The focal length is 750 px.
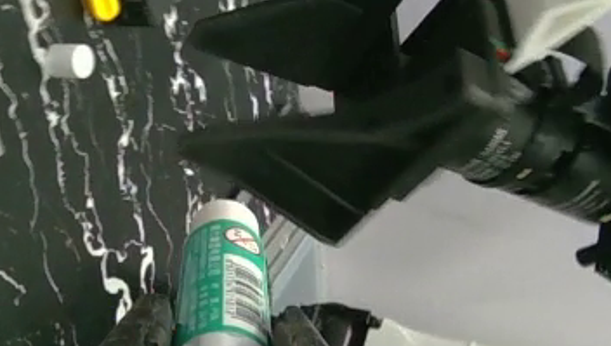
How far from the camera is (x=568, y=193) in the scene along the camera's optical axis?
34.4cm

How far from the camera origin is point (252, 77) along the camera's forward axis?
2.379 feet

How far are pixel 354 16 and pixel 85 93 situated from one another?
0.21m

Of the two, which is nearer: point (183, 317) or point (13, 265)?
point (183, 317)

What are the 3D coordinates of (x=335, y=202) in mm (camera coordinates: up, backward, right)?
(-13, -314, 12)

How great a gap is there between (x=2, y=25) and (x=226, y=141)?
0.18 meters

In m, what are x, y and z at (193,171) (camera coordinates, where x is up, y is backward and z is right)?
(0.001, -0.628, -0.095)

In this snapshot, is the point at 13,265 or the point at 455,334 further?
the point at 455,334

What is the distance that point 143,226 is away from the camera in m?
0.56

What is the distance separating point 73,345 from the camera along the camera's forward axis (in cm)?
48.8

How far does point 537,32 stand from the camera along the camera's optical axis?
0.932ft

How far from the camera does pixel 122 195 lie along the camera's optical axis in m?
0.53

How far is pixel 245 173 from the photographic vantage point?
0.31 metres

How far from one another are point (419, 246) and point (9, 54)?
2.071 feet

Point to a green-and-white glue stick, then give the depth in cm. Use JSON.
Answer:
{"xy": [223, 315], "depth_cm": 13.5}

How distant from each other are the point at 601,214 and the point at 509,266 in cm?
56.2

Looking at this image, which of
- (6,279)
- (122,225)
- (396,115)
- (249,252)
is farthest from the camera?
(122,225)

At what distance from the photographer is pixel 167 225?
23.33 inches
